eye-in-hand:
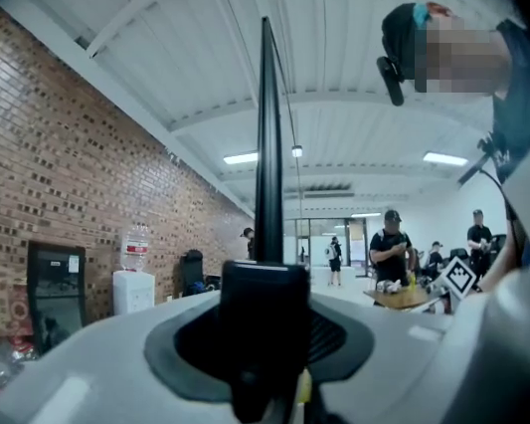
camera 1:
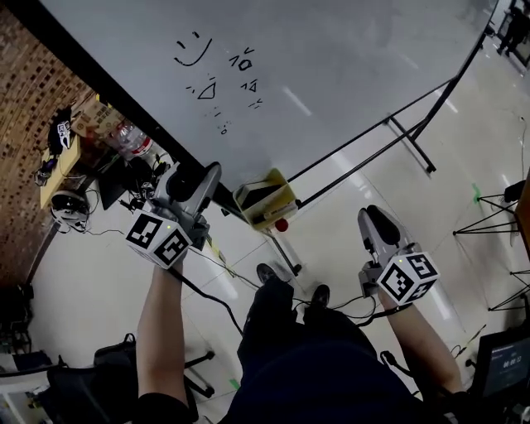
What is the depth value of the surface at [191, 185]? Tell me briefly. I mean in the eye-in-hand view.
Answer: The depth of the surface at [191, 185] is 2.02 metres.
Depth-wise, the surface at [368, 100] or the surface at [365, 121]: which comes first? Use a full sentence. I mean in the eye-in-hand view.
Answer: Comparing the surface at [368, 100] and the surface at [365, 121], the smaller distance from the camera belongs to the surface at [368, 100].
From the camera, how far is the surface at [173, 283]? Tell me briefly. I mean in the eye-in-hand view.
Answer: The surface at [173, 283] sits 1.57 metres from the camera.
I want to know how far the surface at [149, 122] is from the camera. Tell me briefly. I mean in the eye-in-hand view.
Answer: The surface at [149, 122] sits 1.23 metres from the camera.
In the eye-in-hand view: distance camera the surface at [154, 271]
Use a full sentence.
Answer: From the lens, the surface at [154, 271] is about 1.30 metres away.
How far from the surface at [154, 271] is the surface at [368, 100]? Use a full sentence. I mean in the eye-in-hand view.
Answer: distance from the surface at [368, 100] to the surface at [154, 271] is roughly 2.81 metres
